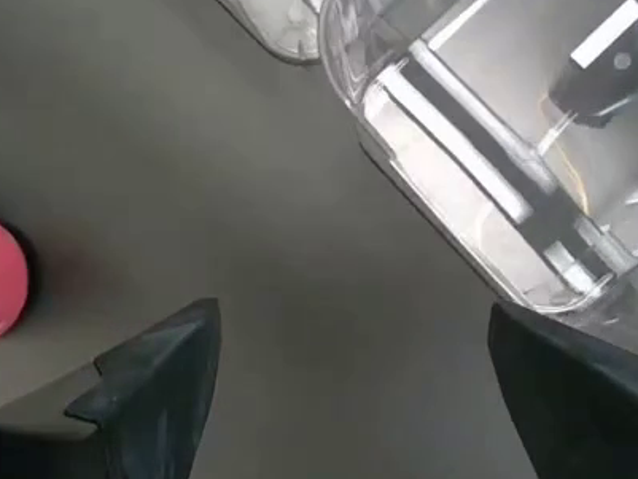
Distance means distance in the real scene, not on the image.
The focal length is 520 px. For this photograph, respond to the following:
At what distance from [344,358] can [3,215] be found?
19.1 centimetres

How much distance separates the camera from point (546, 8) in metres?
0.245

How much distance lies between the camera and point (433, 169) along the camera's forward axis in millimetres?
249

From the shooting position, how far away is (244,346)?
0.261m

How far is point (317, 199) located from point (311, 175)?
0.012 metres

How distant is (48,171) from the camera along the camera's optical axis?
0.263 meters

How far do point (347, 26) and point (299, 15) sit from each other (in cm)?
2.5

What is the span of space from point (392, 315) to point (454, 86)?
0.115 metres

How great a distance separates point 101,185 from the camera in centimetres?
26.2

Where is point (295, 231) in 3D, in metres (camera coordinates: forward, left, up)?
(0.258, 0.012, 0.004)

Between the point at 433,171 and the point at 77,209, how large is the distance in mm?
181

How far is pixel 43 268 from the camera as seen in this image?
26.5 centimetres

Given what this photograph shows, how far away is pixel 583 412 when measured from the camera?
7.8 cm

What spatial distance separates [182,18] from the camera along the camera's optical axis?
0.846 ft

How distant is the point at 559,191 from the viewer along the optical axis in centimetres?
24.7

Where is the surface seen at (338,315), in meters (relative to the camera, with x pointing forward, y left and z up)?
(0.258, -0.009, -0.038)

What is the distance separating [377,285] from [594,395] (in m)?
0.181

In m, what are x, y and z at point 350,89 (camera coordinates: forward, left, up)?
(0.252, -0.016, 0.074)
